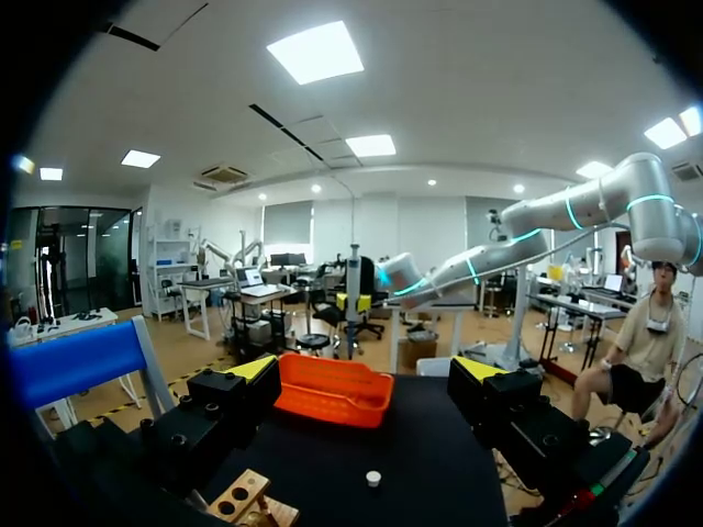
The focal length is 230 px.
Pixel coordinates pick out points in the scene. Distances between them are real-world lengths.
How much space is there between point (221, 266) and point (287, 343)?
311.0cm

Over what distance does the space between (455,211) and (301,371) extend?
17.157ft

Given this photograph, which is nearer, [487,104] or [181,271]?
[487,104]

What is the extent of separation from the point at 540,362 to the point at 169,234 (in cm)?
603.6

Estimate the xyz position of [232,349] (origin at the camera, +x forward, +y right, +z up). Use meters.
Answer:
(2.368, -1.558, -0.897)

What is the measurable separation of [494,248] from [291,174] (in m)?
4.152

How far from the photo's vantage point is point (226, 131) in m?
2.031

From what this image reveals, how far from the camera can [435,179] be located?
3.921 m

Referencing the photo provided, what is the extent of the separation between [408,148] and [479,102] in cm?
143.4

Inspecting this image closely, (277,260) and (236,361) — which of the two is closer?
(236,361)

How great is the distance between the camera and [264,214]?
5.984 m

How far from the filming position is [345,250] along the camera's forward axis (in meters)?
5.543

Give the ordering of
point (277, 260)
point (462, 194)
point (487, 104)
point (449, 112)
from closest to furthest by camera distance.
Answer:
1. point (487, 104)
2. point (449, 112)
3. point (462, 194)
4. point (277, 260)

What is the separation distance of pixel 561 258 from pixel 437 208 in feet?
11.246

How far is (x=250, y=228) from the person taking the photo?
232.09 inches

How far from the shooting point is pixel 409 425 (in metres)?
0.418

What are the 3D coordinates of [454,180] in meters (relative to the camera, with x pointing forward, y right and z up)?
(3.867, 1.699, 1.753)

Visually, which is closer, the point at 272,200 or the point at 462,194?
the point at 462,194

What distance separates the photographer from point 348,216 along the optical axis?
5.484 metres

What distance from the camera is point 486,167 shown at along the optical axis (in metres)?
3.131

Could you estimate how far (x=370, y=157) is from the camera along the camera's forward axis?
3.311 metres

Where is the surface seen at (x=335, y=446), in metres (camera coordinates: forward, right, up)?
(0.354, -0.052, -0.327)

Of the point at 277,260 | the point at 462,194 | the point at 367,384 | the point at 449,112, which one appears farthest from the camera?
the point at 277,260
